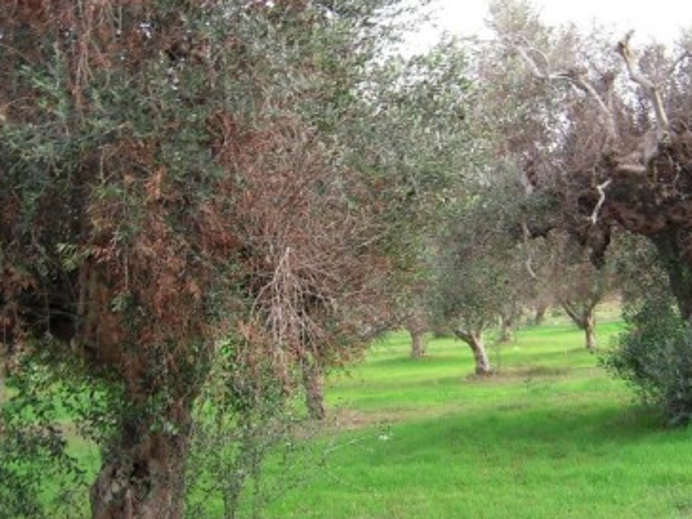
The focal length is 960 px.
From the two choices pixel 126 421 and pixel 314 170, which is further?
pixel 126 421

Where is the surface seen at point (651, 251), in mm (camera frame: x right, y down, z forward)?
(7177, -179, 22431)

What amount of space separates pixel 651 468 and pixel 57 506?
9.58 meters

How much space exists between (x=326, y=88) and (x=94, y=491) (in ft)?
14.9

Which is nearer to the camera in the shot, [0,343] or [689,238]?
[0,343]

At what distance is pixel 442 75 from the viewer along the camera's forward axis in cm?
985

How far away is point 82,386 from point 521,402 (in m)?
21.3

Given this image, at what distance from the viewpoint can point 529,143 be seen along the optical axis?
703 inches

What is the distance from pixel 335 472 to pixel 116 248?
1223cm

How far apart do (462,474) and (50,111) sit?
483 inches

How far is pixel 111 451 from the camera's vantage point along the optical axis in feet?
30.6

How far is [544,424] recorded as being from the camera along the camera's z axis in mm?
22065

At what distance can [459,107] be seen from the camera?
9.88 meters

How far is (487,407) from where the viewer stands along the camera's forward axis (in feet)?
91.6

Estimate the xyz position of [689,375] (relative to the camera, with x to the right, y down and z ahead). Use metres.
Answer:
(6.62, 2.24, 18.41)

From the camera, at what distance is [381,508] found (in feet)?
47.9

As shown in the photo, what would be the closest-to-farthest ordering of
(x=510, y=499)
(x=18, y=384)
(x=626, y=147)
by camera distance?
(x=18, y=384), (x=510, y=499), (x=626, y=147)

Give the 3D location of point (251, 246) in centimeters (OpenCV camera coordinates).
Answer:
(-71, -10, 727)

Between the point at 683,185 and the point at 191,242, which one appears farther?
the point at 683,185

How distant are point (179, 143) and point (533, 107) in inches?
468

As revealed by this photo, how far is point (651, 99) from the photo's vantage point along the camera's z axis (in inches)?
655

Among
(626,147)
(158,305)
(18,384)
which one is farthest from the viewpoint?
(626,147)

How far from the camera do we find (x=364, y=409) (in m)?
31.5
